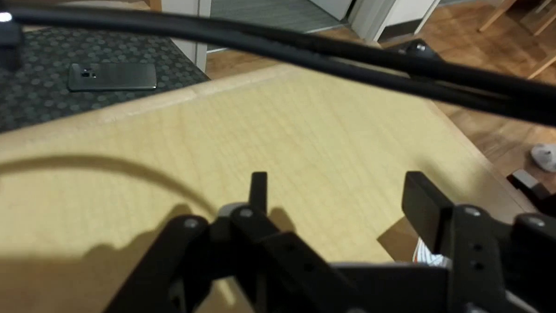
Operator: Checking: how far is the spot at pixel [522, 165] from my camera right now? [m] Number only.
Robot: 1.50
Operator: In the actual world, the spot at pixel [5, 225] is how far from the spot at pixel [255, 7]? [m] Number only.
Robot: 1.64
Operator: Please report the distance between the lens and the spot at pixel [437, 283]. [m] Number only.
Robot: 0.09
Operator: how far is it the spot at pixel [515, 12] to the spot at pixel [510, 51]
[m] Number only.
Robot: 0.54
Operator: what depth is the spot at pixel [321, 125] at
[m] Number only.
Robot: 0.31
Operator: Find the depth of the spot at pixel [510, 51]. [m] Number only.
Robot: 2.02
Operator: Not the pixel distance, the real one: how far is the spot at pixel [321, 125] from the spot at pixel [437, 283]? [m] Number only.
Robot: 0.22
